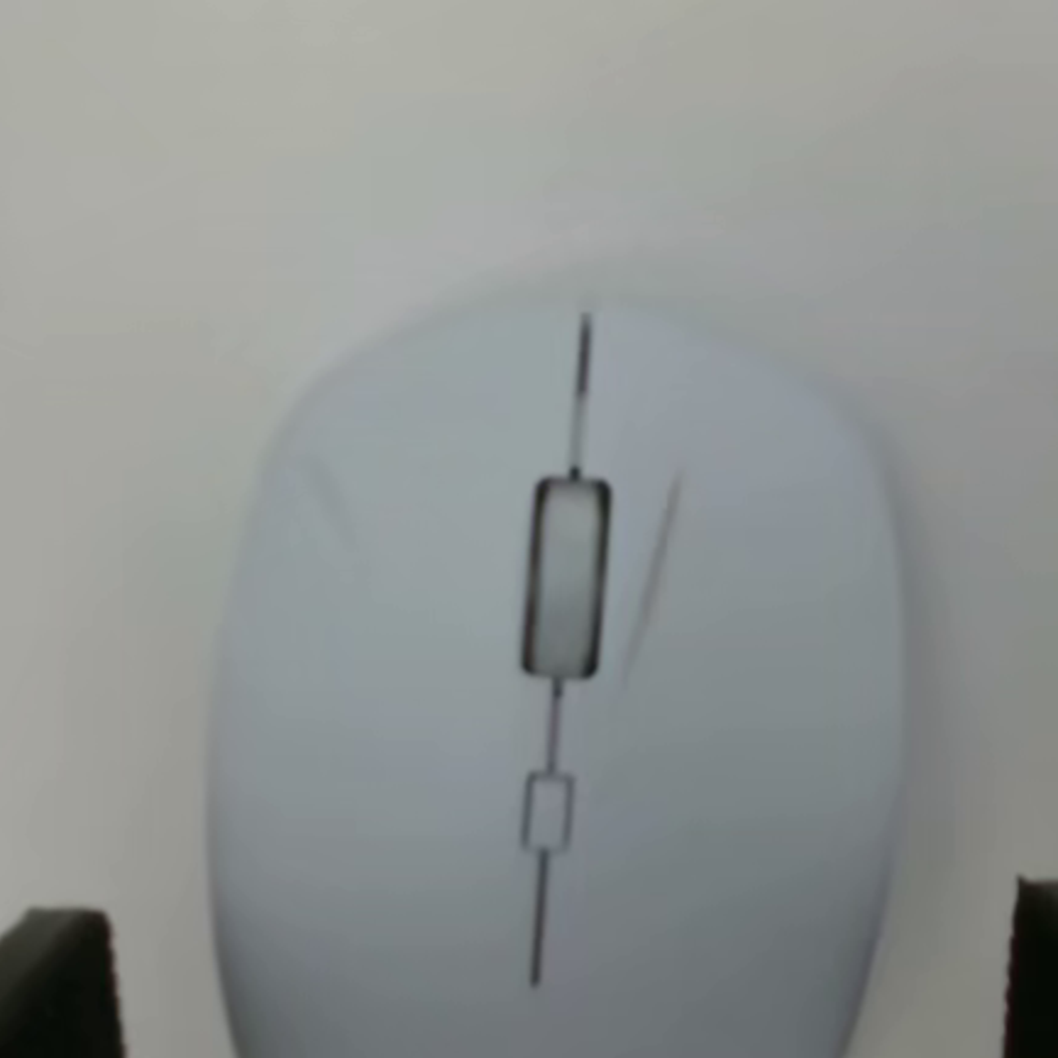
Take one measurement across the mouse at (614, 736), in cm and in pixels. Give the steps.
Real size ≈ 6.5 cm
Edges: (211, 736), (902, 736)
Apparent size = 902 - 211 = 691 px
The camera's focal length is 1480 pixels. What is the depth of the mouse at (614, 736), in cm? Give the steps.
Depth = focal length * real size / apparent size = 1480 * 6.5 / 691 = 13.9 cm
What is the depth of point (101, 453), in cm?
15.3
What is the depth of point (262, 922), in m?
0.142
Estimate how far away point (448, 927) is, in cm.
13.9
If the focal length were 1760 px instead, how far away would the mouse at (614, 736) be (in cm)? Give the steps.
Depth = focal length * real size / apparent size = 1760 * 6.5 / 691 = 16.6 cm
